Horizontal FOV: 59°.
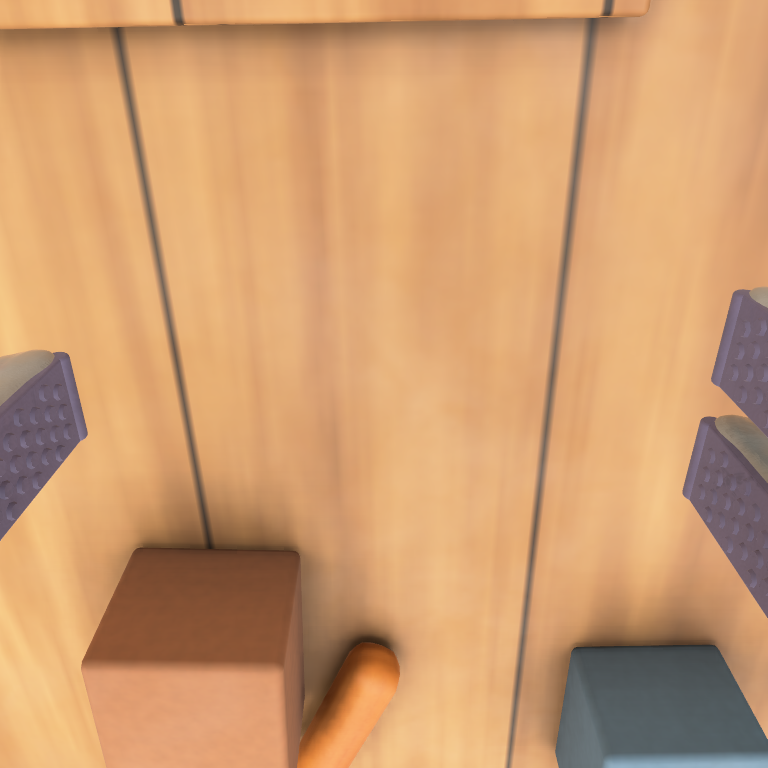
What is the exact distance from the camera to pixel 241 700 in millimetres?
210

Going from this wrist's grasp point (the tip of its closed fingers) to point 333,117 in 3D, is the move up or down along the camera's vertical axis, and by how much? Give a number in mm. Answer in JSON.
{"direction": "up", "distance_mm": 74}

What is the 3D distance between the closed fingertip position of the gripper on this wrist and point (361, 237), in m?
0.080

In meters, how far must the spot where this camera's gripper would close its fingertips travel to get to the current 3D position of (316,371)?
0.090

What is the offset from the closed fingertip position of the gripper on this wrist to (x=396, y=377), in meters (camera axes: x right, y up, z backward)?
(0.003, 0.004, -0.088)

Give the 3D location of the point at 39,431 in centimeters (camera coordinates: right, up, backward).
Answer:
(-5.9, -0.8, -11.7)

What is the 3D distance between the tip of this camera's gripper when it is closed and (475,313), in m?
0.085

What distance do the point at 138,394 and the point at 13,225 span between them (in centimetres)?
6.1

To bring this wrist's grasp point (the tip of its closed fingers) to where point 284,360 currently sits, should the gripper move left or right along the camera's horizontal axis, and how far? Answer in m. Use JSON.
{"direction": "left", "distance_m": 0.033}

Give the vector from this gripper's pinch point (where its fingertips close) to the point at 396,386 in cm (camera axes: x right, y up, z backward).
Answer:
(0.3, 0.1, -8.9)

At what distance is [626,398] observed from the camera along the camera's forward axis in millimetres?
222

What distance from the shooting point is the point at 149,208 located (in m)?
0.192

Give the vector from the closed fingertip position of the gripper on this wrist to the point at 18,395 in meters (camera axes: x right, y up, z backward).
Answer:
(-0.062, 0.000, 0.019)

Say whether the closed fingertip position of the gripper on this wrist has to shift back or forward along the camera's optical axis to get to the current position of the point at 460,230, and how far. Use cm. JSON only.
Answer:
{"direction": "forward", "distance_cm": 6.5}

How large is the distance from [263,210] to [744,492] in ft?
0.461

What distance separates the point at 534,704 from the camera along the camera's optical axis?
0.964 feet

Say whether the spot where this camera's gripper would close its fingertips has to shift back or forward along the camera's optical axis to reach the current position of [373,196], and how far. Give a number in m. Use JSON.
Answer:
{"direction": "forward", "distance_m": 0.061}

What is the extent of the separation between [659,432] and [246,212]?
15.2 cm

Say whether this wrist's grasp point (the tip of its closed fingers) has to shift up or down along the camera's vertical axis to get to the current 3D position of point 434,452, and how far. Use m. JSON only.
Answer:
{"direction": "down", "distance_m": 0.021}

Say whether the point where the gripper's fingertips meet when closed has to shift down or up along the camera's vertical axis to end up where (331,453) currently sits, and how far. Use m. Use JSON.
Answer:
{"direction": "down", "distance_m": 0.022}
